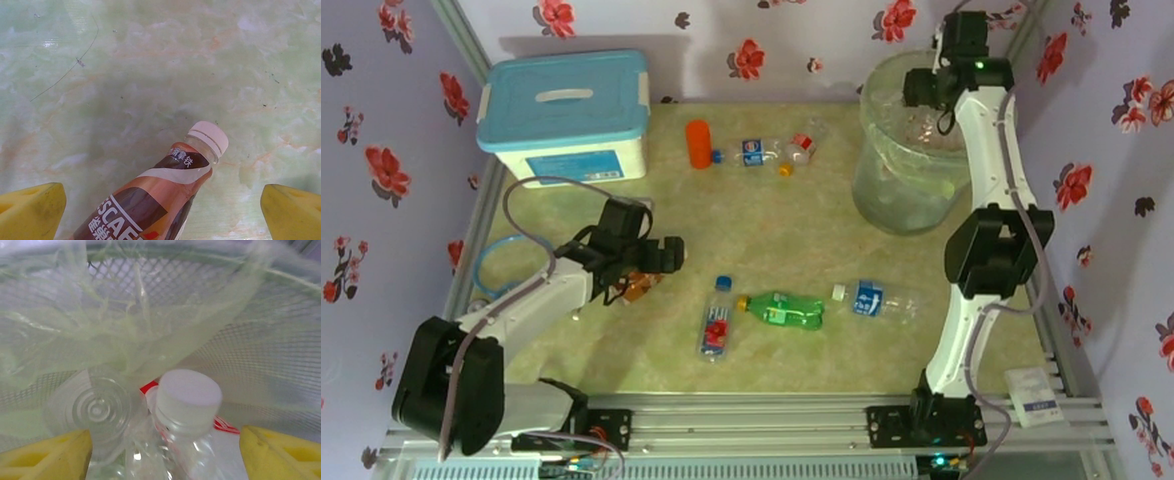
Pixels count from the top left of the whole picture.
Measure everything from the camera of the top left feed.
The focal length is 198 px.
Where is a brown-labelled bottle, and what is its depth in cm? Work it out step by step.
Location: (166, 190)
Edge pixels: (138, 176), (182, 228)
Span in the image = sqrt((182 - 138)^2 + (228 - 176)^2) = 68 px
Physical span: about 4.4 cm
Distance = focal length * physical span / span in the image = 198 * 4.4 / 68 = 12.8 cm
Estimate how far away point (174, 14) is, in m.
0.199
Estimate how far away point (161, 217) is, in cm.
11.6
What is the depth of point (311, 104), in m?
0.198
